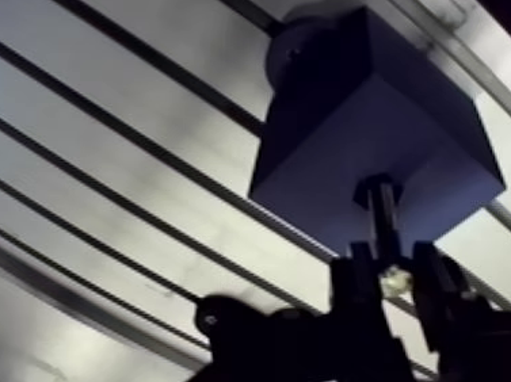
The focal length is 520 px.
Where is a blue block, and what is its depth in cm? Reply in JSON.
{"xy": [370, 117], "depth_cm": 17.9}
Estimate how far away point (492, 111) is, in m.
0.250
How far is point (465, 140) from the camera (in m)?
0.194
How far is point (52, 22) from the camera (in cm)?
23.3
